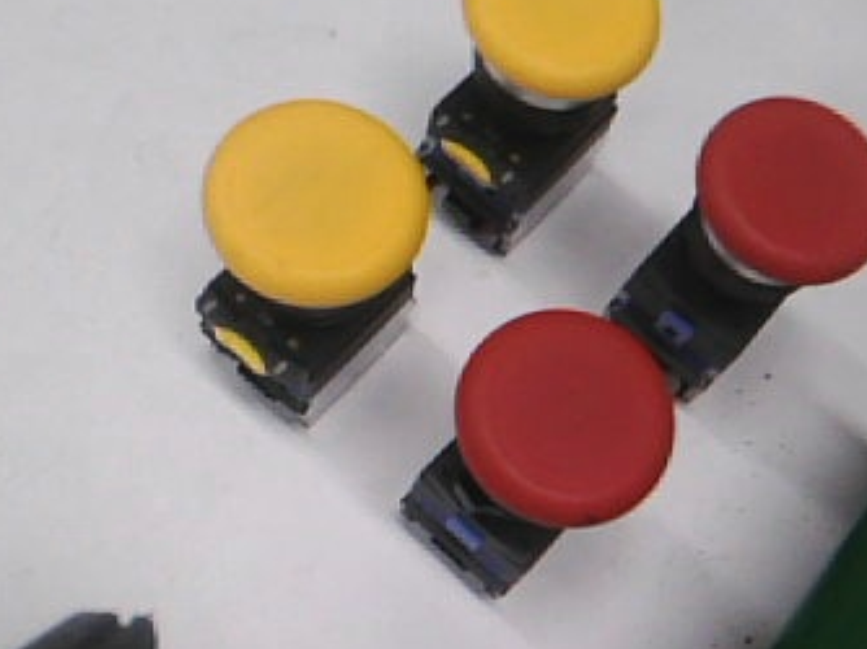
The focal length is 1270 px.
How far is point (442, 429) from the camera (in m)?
0.28
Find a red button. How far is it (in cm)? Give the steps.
Location: (561, 398)
Opposite edges: (458, 417), (673, 417)
Apparent size = 673 − 458 = 215 px
Actual size ≈ 3.7 cm
Distance = focal length × actual size ÷ apparent size = 1270 × 3.7 ÷ 215 = 21.9 cm
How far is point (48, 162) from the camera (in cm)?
28.4
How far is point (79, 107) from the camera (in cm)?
29.0
